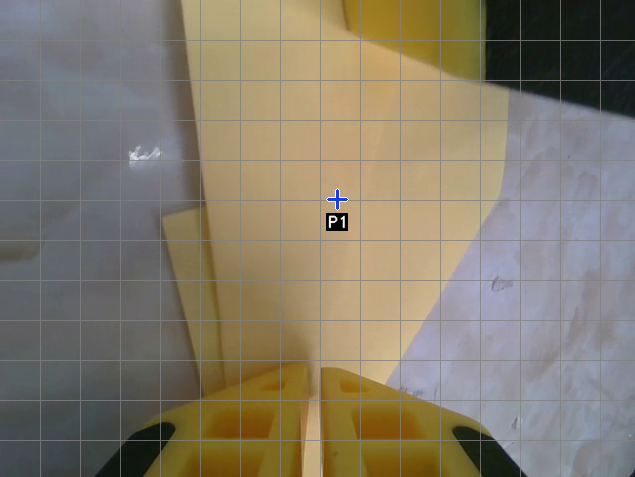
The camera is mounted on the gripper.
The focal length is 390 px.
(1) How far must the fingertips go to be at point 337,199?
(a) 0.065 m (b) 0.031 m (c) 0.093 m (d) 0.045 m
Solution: d
